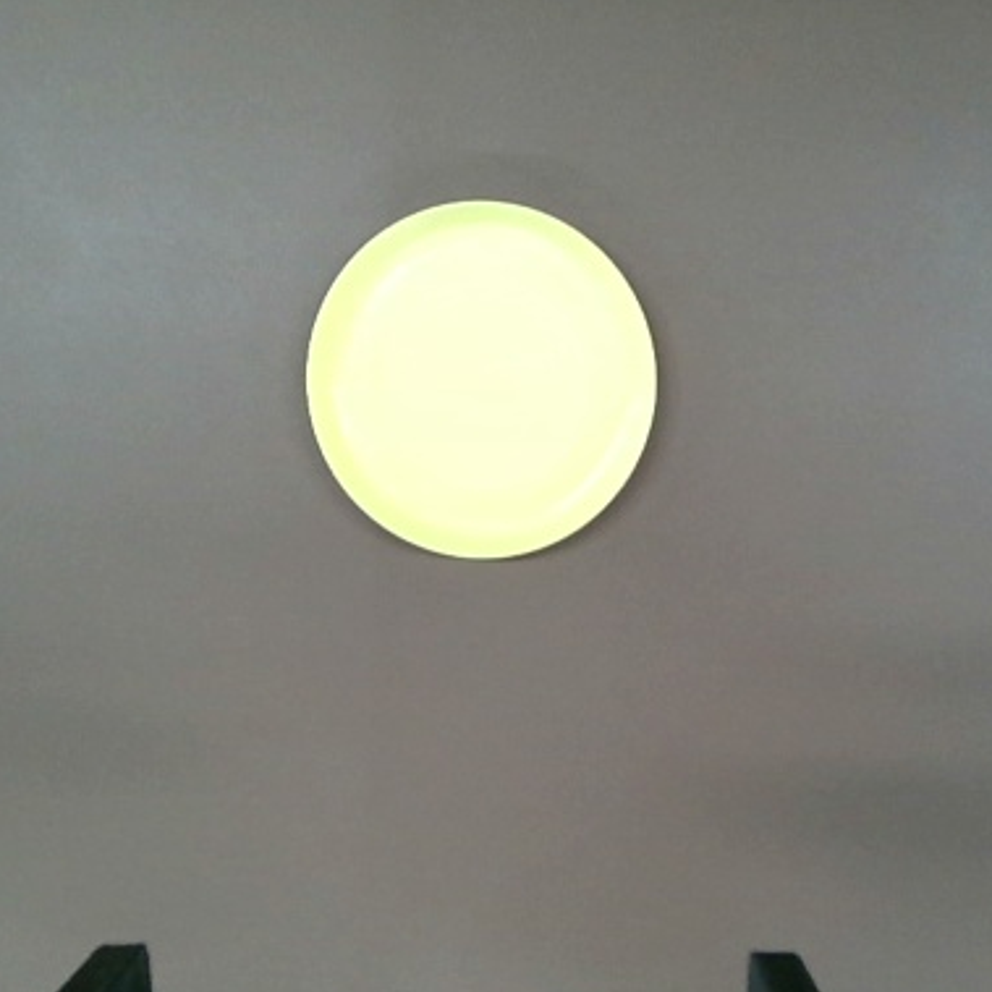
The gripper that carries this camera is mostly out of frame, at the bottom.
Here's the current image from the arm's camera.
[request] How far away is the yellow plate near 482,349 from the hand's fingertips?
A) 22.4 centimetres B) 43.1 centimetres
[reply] B
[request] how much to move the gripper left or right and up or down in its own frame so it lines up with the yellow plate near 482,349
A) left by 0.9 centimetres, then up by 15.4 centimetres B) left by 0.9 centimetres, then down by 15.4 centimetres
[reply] A
